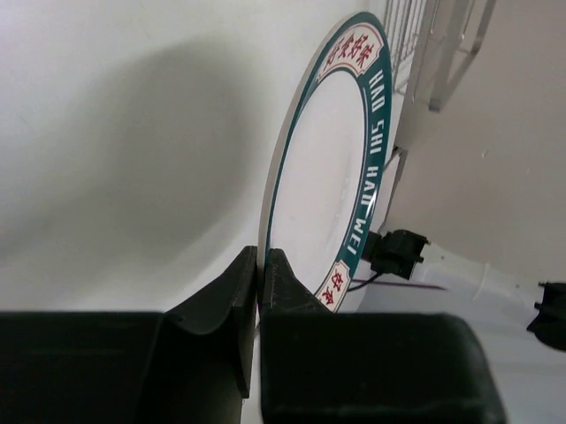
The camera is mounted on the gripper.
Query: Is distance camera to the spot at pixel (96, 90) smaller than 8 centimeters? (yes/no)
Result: No
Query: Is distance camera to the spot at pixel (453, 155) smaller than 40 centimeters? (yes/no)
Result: No
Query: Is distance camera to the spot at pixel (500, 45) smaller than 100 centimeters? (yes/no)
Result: Yes
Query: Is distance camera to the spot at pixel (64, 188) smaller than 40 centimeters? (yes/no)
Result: Yes
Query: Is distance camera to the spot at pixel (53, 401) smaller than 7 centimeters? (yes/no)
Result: Yes
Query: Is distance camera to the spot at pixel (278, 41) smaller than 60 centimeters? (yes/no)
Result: Yes
